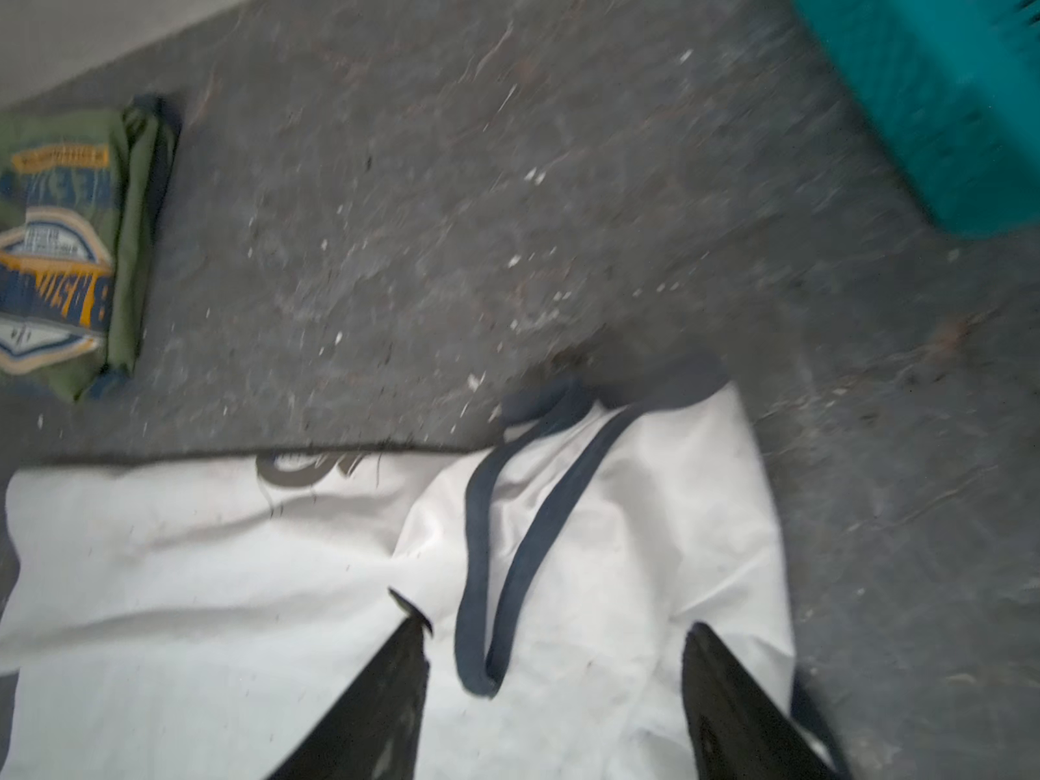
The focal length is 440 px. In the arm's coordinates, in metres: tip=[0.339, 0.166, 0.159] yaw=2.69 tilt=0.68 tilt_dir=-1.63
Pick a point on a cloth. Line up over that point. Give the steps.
Cloth: at (202, 610)
Going straight down, the gripper lands at: (633, 535)
Gap right in the image ≈ -0.309 m
Gap up in the image ≈ -0.063 m
Image right, in the arm's axes = (cos(yaw), sin(yaw)) = (cos(2.69), sin(2.69)) = (-0.900, 0.436)
Image up, in the arm's axes = (-sin(yaw), cos(yaw)) = (-0.436, -0.900)
Move = gap right × image right + gap up × image up = -0.309 × (-0.900, 0.436) + (-0.063) × (-0.436, -0.900) = (0.306, -0.078) m
New position = tip + move = (0.339, 0.166) + (0.306, -0.078) = (0.645, 0.088) m
Distance to move = √(0.306² + (-0.078)²) = 0.316 m
Lined up before the move (within 0.02 m)? 0.316 ≥ 0.02, so no
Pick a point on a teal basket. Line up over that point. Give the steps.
Teal basket: at (1034, 106)
Going straight down, the gripper lands at: (633, 535)
Gap right in the image ≈ 0.129 m
Gap up in the image ≈ 0.128 m
Image right, in the arm's axes = (cos(yaw), sin(yaw)) = (cos(2.69), sin(2.69)) = (-0.900, 0.436)
Image up, in the arm's axes = (-sin(yaw), cos(yaw)) = (-0.436, -0.900)
Move = gap right × image right + gap up × image up = 0.129 × (-0.900, 0.436) + 0.128 × (-0.436, -0.900) = (-0.172, -0.059) m
New position = tip + move = (0.339, 0.166) + (-0.172, -0.059) = (0.167, 0.107) m
Distance to move = √((-0.172)² + (-0.059)²) = 0.182 m
Lined up before the move (within 0.02 m)? 0.182 ≥ 0.02, so no
